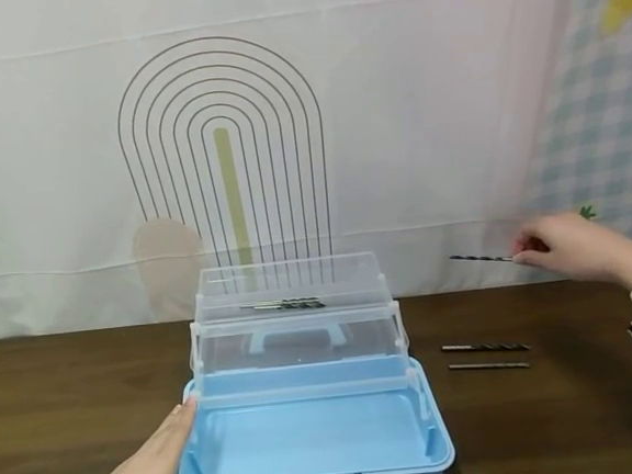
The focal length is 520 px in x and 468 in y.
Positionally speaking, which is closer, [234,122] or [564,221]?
[564,221]

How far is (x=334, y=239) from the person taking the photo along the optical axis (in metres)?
0.735

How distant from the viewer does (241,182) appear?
671 mm

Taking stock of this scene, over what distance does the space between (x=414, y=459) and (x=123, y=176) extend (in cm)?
49.7

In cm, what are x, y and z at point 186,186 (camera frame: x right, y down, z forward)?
(-16.6, -7.1, 66.0)

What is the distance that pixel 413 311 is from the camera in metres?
0.767

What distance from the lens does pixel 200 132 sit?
626 mm

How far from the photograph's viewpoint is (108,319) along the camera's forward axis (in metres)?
0.754

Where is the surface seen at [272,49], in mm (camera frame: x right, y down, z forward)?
(-49, -226, 582)

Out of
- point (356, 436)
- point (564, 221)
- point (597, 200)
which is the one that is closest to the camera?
point (564, 221)

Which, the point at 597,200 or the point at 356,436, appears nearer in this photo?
the point at 356,436

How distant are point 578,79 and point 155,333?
655 mm

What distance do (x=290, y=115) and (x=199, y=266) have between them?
26.2 cm

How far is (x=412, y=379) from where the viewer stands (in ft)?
1.850

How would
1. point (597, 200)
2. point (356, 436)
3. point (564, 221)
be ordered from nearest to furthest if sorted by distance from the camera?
point (564, 221)
point (356, 436)
point (597, 200)

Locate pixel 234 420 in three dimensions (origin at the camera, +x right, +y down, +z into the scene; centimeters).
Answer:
(-9.9, 24.4, 61.3)

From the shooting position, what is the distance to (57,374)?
68.7cm

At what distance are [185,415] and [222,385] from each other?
83 mm

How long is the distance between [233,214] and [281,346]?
0.210 m

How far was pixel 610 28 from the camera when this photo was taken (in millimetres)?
605

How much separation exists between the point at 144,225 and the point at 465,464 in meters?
0.499

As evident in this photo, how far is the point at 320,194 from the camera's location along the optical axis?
2.279 feet
